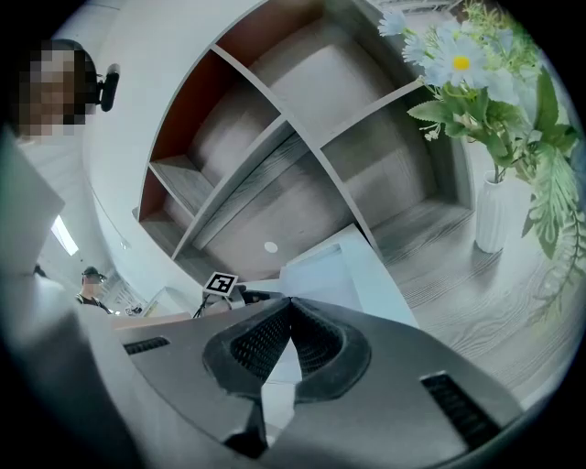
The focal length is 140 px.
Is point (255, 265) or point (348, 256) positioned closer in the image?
point (348, 256)

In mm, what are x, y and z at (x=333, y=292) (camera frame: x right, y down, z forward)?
(97, 147, 311)

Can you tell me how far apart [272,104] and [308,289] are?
0.48 metres

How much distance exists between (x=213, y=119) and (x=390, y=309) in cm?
55.8

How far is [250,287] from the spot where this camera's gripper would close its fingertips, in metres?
0.43

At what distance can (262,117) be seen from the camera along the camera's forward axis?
27.5 centimetres

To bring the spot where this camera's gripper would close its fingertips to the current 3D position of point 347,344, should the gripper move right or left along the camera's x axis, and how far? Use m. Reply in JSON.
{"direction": "right", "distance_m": 0.030}

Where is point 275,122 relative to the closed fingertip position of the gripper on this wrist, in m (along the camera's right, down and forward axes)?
(-0.020, -0.218, 0.069)

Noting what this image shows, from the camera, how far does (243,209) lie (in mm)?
418

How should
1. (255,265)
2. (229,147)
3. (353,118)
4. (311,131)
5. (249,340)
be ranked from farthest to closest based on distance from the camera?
(255,265)
(229,147)
(311,131)
(353,118)
(249,340)

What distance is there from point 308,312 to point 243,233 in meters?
0.43

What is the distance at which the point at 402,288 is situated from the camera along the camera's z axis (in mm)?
211

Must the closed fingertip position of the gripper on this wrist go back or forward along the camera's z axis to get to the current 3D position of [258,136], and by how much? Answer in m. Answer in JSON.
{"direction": "forward", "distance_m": 0.084}

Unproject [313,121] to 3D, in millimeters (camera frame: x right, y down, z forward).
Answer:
(47, -255, 268)

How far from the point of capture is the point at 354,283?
225 millimetres

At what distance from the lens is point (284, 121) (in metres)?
0.17

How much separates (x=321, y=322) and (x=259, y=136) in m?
0.25

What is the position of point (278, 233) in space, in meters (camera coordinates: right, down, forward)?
(-0.047, 0.004, 0.447)

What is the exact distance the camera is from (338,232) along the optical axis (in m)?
0.39

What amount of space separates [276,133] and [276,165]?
0.404ft

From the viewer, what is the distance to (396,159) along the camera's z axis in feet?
0.90

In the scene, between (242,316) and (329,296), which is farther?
(329,296)

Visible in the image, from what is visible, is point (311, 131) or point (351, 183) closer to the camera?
point (311, 131)

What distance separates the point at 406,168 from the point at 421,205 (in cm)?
11.2

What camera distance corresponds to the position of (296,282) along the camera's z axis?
425 mm

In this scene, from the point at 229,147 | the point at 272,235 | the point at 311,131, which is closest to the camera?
the point at 311,131

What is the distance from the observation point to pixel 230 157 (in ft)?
1.11
